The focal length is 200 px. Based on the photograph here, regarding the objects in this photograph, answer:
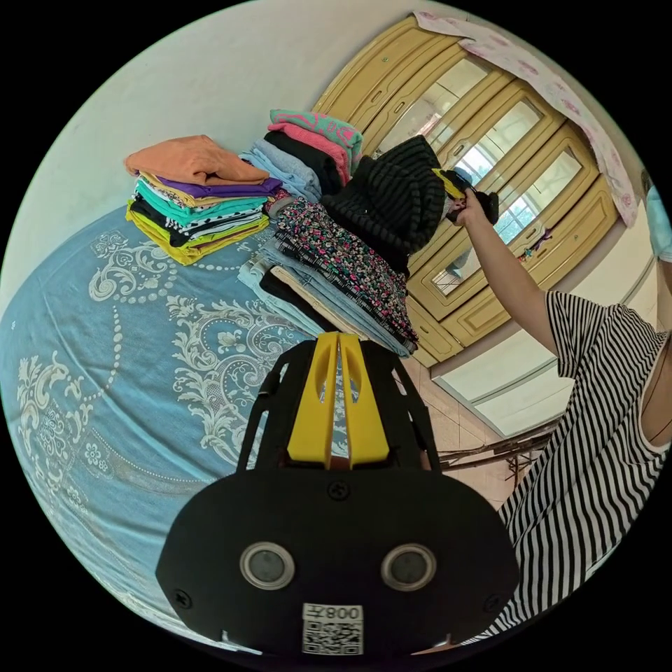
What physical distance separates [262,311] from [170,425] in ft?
1.214

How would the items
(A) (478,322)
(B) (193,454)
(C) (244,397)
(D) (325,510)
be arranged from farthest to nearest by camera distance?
(A) (478,322) → (C) (244,397) → (B) (193,454) → (D) (325,510)

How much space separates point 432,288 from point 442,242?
0.393 meters

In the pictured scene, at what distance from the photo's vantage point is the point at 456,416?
6.686 feet

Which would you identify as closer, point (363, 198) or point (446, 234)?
point (363, 198)

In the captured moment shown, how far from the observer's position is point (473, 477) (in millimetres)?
1650

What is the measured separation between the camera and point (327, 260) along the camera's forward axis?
448 millimetres

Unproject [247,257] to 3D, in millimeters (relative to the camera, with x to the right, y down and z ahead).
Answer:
(-318, -288, 604)

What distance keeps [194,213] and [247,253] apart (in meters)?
0.245

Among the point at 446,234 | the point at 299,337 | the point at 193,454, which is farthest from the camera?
the point at 446,234

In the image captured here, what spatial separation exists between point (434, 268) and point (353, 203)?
96.5 cm

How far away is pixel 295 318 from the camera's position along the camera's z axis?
537 millimetres

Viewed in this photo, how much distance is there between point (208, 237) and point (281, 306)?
0.350 meters

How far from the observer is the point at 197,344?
38.9 centimetres

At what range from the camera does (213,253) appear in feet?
1.755

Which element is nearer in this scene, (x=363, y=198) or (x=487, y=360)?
(x=363, y=198)

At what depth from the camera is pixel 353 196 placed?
0.669 m

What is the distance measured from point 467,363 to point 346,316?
1774mm

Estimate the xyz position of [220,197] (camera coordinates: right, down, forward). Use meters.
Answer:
(-0.347, -0.419, 0.421)

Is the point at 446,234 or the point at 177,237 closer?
the point at 177,237

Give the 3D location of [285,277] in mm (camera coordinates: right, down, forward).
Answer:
(-139, -166, 487)

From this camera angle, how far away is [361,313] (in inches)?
19.40

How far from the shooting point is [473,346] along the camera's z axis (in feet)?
5.541
